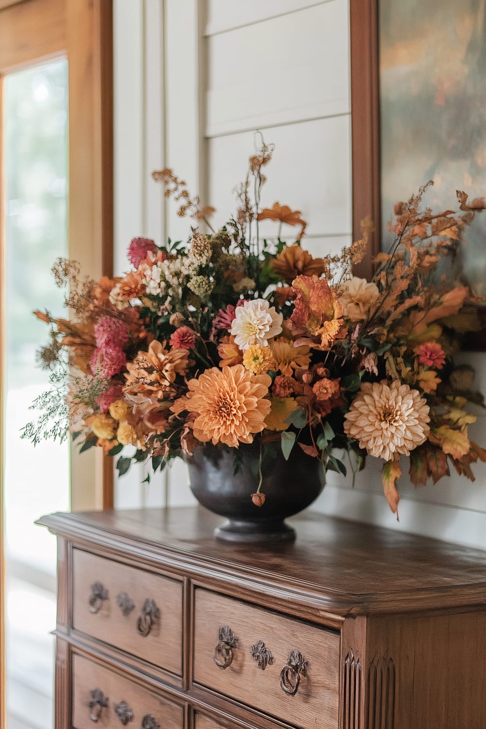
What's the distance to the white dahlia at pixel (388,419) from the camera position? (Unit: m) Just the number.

2.079

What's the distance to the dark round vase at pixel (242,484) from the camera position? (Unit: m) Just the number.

2.200

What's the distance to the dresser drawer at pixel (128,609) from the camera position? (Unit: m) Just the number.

2.320

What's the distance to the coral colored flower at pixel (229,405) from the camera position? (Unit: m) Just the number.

2.044

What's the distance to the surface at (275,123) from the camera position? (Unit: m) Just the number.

2.672

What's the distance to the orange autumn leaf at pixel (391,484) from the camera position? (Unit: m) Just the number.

2.117

